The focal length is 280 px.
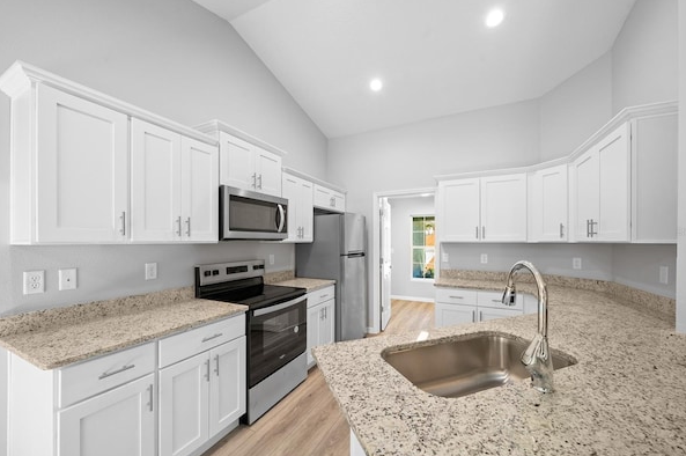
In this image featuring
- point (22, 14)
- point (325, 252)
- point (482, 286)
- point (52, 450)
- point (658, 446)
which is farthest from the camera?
point (325, 252)

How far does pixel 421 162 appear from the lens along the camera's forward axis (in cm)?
398

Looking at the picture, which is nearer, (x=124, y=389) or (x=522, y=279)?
(x=124, y=389)

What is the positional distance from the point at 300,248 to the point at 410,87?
2482mm

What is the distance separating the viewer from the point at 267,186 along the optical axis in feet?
9.01

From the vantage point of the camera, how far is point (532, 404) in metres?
0.74

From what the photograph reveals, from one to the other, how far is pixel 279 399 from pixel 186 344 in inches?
44.8

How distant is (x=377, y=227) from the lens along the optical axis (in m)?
4.23

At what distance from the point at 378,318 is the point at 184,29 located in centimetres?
407

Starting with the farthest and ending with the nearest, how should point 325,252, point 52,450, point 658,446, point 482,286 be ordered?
point 325,252 > point 482,286 > point 52,450 > point 658,446

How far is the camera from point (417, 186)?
13.0 ft

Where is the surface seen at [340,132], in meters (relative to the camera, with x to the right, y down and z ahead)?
(-0.03, -1.52, 4.49)

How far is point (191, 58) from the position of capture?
250cm

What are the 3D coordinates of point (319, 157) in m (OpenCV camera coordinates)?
(-0.36, -1.11, 4.48)

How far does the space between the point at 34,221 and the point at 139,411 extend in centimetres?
107

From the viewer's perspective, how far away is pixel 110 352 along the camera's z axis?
1.36m

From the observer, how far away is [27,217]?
1.42 metres

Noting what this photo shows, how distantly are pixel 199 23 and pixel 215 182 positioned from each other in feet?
5.13

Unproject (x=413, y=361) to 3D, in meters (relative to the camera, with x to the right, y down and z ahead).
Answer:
(0.31, 0.59, 1.21)

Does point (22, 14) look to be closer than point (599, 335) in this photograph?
No

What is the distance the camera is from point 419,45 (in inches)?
115

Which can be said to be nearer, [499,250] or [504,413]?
[504,413]

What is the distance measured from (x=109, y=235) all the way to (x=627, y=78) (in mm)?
4095
